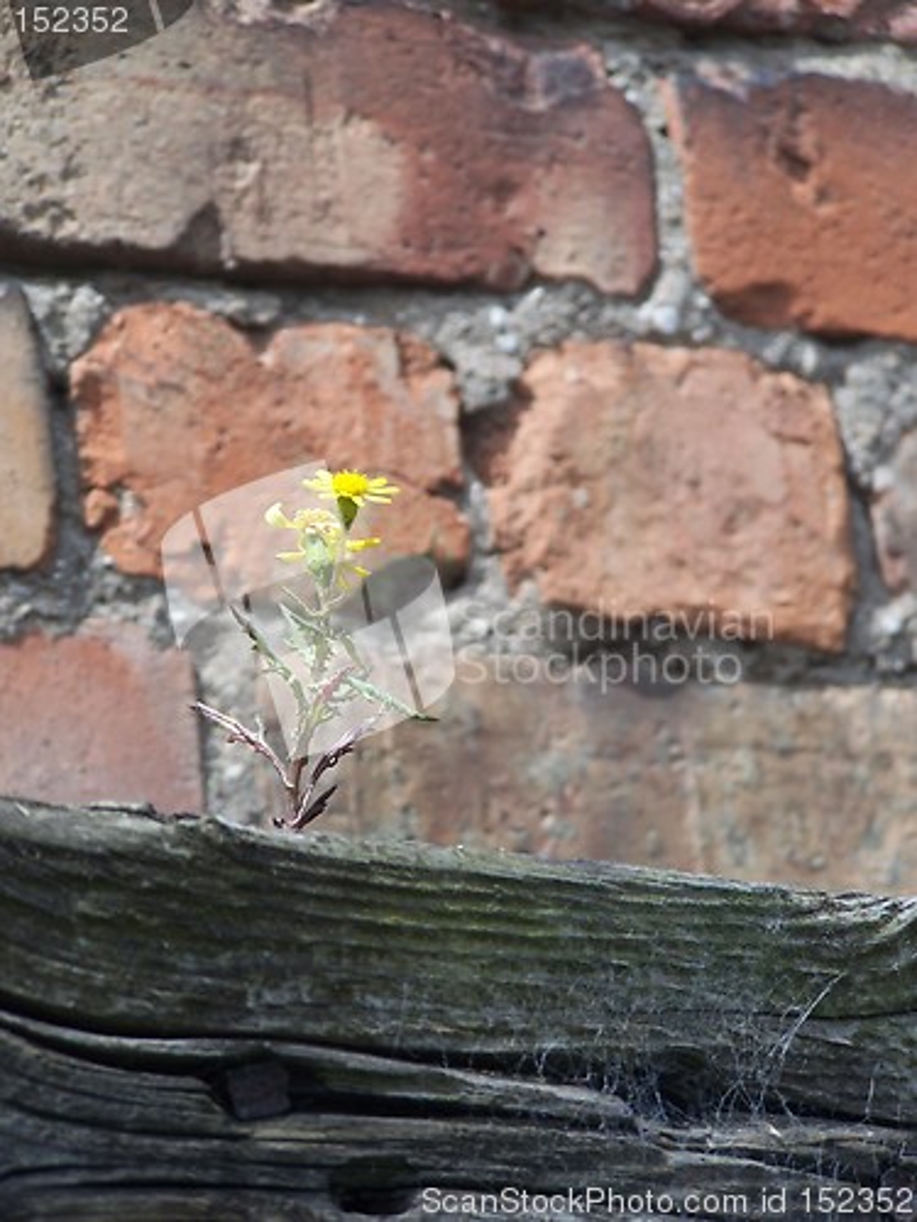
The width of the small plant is 4.9cm.
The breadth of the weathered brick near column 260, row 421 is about 11.6cm.
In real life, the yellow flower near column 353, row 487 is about 2.2cm long.
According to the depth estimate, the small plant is 80.8cm from the camera.
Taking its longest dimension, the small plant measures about 8.3cm.
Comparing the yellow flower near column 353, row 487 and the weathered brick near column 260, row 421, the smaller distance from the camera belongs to the yellow flower.
